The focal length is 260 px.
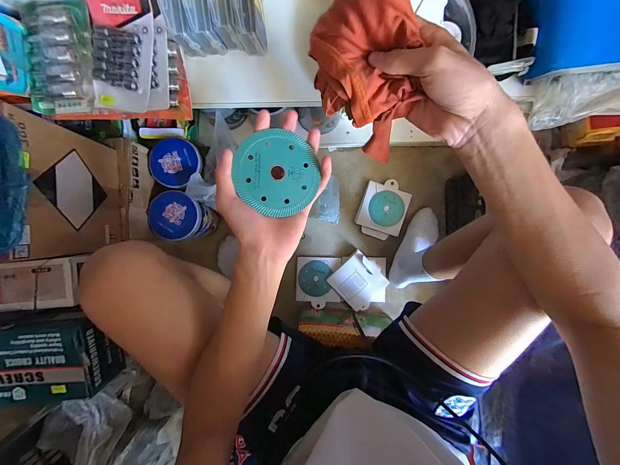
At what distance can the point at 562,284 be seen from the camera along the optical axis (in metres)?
0.261

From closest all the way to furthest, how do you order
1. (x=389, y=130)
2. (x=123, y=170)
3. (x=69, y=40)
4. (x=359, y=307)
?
(x=389, y=130) → (x=69, y=40) → (x=123, y=170) → (x=359, y=307)

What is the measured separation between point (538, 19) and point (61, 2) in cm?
64.7

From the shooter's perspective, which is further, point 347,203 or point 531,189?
point 347,203

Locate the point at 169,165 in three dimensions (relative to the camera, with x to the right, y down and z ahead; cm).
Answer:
(-32.3, -15.5, 60.1)

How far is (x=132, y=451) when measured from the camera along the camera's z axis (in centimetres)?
56.7

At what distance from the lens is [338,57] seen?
253mm

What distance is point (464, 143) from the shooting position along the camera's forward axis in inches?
10.06

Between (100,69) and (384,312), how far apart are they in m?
0.788

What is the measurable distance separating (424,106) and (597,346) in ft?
0.914

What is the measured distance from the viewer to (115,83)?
1.117ft

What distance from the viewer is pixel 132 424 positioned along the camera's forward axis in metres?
0.639

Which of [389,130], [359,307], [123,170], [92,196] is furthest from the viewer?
[359,307]

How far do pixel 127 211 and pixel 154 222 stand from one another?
68 mm

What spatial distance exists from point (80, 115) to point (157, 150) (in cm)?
22.7

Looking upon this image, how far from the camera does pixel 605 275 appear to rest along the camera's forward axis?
0.805ft

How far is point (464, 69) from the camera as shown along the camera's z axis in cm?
21.7

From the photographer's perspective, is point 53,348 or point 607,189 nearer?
point 53,348

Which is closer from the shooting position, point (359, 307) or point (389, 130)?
point (389, 130)

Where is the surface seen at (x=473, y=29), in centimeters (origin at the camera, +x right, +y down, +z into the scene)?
(22.8, -28.3, 36.3)

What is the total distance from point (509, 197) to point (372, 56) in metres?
0.191

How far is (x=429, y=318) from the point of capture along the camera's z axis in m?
0.425

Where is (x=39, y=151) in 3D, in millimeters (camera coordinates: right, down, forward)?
(-394, -119, 381)
